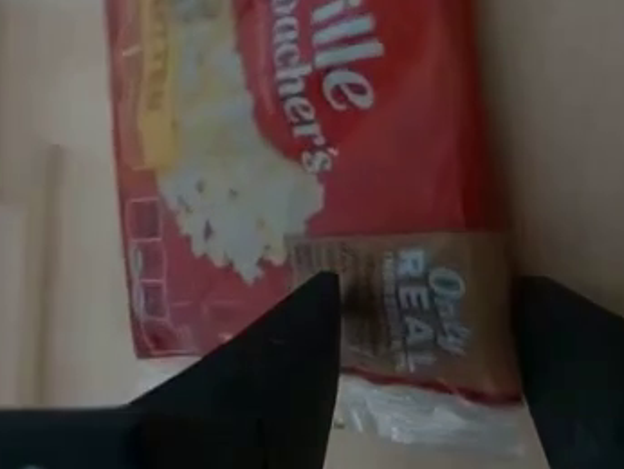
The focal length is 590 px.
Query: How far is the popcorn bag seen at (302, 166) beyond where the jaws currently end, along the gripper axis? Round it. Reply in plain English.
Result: Close to 2 centimeters.
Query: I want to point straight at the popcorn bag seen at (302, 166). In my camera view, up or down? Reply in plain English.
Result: Move the hand up.
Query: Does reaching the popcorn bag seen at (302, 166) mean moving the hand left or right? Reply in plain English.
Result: Left, judging by the image.
